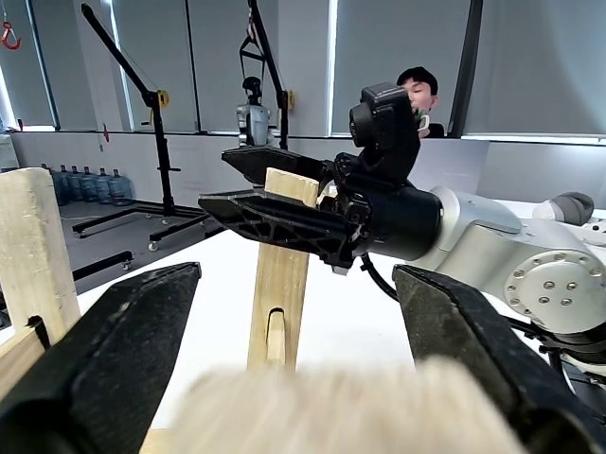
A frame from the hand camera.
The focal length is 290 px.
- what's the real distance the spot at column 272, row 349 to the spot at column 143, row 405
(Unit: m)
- 0.102 m
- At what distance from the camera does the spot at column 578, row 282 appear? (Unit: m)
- 0.172 m
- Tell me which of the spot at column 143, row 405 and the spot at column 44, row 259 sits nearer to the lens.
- The spot at column 143, row 405
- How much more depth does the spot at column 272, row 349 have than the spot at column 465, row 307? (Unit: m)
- 0.099 m
